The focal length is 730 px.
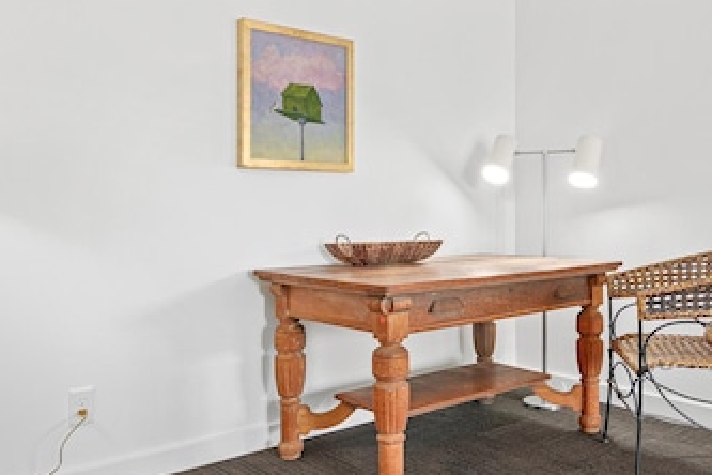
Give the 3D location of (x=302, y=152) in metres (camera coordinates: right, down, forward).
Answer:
(-0.21, -0.35, 2.99)

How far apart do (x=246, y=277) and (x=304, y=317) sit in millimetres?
330

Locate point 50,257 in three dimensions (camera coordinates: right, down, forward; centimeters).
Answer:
(-96, 6, 245)

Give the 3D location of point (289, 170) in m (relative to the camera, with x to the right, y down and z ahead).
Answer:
(-0.26, -0.27, 2.96)

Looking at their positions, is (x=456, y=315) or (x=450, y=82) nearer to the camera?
(x=456, y=315)

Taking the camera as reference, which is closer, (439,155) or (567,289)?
(567,289)

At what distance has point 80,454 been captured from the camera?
99.2 inches

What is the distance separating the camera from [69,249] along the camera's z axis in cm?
249

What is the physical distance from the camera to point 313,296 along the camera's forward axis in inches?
103

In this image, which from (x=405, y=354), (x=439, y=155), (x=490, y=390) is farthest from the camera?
(x=439, y=155)

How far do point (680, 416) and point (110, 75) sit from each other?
2640 mm

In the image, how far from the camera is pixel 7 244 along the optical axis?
2.38 m

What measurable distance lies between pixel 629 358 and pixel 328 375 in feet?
4.13

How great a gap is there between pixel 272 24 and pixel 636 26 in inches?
65.0

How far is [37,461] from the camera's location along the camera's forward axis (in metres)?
2.44

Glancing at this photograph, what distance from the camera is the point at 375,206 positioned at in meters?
3.26

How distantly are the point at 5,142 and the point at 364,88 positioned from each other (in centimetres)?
144

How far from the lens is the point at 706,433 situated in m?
2.87

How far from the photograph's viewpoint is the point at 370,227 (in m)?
3.25

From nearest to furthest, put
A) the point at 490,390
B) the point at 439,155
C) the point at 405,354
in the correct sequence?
the point at 405,354
the point at 490,390
the point at 439,155

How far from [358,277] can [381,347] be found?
0.87 feet

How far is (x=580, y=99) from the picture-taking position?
3.46 m
